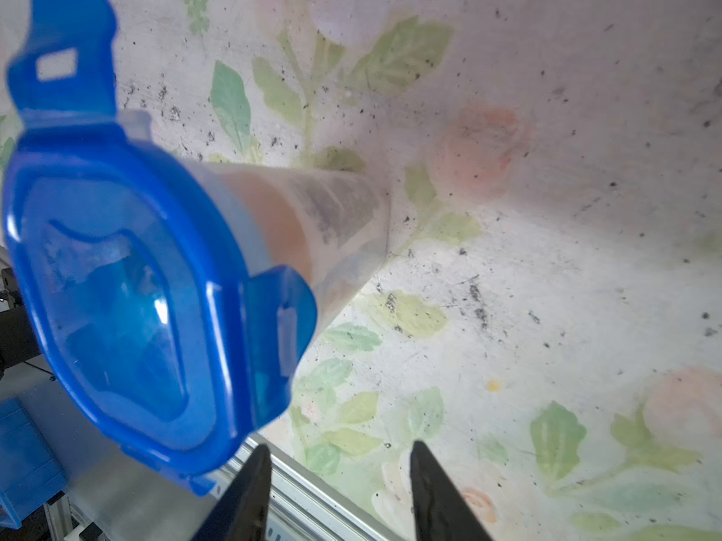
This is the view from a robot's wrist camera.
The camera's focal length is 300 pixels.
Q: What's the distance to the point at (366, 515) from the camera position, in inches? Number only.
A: 10.9
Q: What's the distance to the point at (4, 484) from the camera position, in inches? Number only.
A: 18.2
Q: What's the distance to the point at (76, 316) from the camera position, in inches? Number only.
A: 3.3
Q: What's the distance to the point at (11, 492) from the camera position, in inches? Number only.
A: 18.4
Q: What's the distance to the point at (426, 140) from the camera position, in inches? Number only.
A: 7.0
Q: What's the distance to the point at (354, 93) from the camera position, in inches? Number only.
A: 7.2
